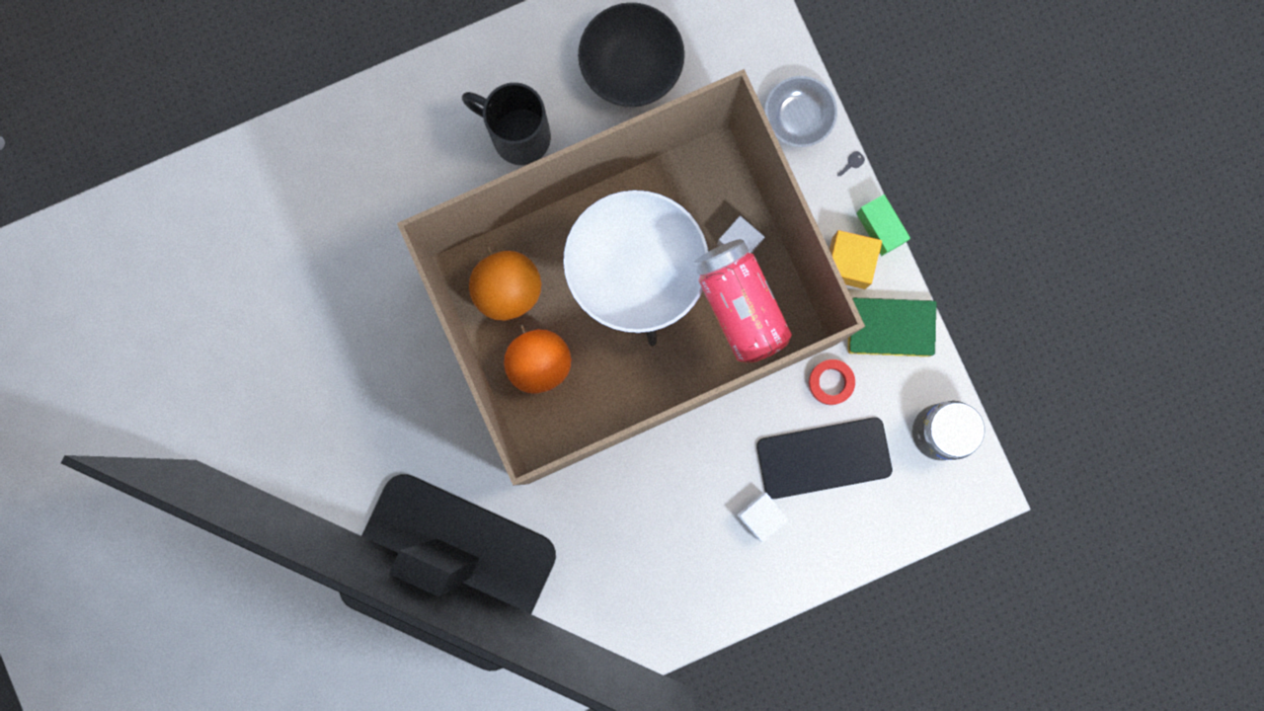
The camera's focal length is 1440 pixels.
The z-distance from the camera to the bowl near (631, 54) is 5.7 ft.
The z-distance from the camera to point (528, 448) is 5.6 ft.
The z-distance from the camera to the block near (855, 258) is 5.5 ft.
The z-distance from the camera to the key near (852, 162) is 5.7 ft.
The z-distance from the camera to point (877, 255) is 5.5 ft.
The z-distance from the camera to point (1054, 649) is 8.2 ft.
